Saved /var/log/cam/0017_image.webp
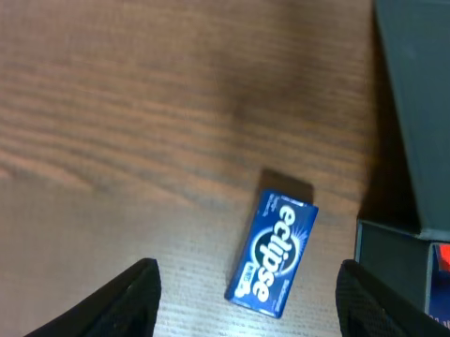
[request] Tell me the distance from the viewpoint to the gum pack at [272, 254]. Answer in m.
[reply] 0.193
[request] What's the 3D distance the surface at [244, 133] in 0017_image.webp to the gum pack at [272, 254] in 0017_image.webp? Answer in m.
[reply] 0.087
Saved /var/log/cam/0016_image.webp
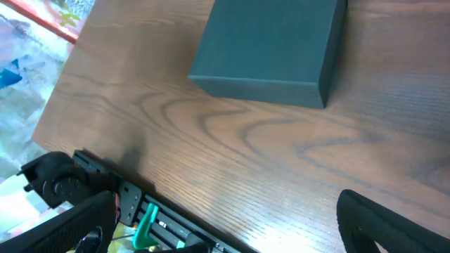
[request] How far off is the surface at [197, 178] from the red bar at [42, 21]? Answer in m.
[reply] 0.848
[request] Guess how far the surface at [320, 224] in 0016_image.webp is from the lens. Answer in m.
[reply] 0.296
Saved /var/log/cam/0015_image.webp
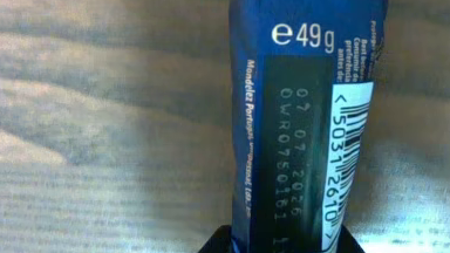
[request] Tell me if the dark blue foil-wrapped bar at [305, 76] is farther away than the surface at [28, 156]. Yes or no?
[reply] no
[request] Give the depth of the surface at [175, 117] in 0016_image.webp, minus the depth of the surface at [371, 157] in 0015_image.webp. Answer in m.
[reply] 0.391
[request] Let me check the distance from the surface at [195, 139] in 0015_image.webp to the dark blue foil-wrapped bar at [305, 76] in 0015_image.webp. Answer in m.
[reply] 0.045
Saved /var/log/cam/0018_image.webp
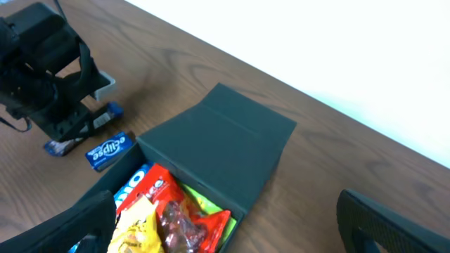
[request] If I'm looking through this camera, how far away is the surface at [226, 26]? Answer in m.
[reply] 0.585
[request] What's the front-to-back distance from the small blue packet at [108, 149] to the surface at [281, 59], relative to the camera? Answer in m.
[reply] 0.142
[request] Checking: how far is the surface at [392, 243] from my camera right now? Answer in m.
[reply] 0.064
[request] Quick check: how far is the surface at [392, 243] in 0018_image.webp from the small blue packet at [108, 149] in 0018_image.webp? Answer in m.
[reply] 0.424
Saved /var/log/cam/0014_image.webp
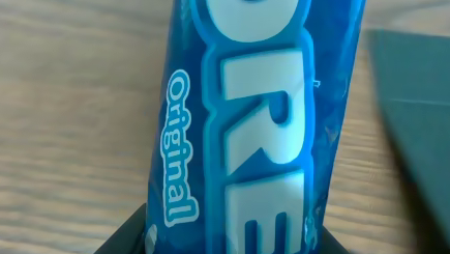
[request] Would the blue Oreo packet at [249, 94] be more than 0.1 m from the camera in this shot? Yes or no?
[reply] no
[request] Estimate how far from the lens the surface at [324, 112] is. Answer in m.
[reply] 0.072
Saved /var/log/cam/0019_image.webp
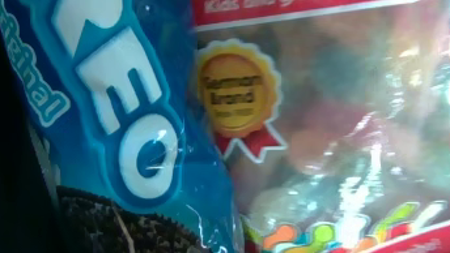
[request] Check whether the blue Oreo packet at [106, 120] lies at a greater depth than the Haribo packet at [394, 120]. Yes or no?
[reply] no
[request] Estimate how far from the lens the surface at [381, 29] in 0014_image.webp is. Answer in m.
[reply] 0.339
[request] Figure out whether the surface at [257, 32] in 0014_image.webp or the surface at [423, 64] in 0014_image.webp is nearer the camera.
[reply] surface at [257, 32] in 0014_image.webp
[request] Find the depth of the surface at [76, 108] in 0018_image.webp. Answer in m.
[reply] 0.360
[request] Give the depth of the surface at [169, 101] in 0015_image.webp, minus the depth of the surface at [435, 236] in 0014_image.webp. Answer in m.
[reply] -0.185
